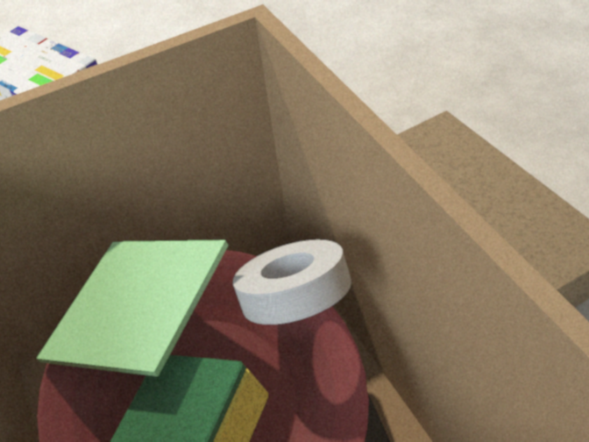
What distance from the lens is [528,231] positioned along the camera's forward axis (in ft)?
1.89

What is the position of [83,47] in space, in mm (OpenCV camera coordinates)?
(-253, -207, 901)

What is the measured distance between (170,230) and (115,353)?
0.18m

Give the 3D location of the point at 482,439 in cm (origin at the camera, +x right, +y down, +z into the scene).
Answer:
(10.4, 12.1, 42.3)

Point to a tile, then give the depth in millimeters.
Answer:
(134,306), 423 millimeters

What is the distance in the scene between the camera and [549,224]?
0.58m

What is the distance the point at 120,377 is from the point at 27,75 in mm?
257

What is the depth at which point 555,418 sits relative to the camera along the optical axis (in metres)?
0.34

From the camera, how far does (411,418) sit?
0.52 metres

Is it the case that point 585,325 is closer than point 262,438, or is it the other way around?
point 585,325

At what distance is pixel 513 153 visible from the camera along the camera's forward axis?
0.69 meters

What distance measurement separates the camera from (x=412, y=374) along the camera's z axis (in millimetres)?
488

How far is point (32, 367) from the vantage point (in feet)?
1.90

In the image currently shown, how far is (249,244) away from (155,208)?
0.10m

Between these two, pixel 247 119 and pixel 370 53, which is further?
pixel 370 53

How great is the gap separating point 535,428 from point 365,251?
0.513ft

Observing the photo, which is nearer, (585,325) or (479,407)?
(585,325)

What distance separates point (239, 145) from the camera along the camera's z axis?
1.795ft
